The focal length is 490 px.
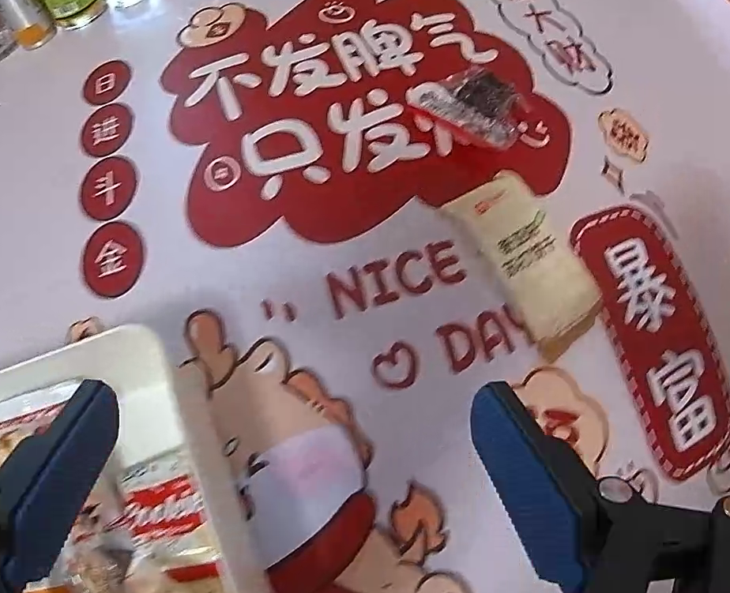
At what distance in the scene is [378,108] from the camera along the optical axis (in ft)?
1.24

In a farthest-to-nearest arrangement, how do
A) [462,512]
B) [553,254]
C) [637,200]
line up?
[637,200]
[553,254]
[462,512]

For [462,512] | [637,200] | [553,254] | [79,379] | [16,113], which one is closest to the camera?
[79,379]

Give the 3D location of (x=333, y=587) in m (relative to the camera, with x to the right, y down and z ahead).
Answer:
(-0.013, 0.176, 0.256)

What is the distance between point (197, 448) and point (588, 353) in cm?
25.2

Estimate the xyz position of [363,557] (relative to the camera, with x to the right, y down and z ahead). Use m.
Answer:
(0.004, 0.157, 0.264)

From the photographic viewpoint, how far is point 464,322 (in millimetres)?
316

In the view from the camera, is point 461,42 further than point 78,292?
Yes

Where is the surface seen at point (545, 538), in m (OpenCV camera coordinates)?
(0.036, 0.046, 0.080)

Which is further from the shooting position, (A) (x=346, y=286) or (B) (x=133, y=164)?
(B) (x=133, y=164)

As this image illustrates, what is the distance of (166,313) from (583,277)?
0.29 m

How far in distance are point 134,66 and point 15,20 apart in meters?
0.19

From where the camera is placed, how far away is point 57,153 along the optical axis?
364mm

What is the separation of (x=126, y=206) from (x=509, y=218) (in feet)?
0.95

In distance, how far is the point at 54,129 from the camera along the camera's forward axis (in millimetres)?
375

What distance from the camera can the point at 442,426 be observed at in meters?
0.29

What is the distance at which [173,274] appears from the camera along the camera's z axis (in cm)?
32.4

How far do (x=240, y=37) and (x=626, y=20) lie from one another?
1.422 ft

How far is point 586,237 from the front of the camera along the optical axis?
339 mm

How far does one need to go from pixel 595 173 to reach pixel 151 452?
388 millimetres

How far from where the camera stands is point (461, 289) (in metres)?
0.32

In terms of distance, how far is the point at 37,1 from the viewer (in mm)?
379

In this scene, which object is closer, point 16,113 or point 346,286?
point 346,286
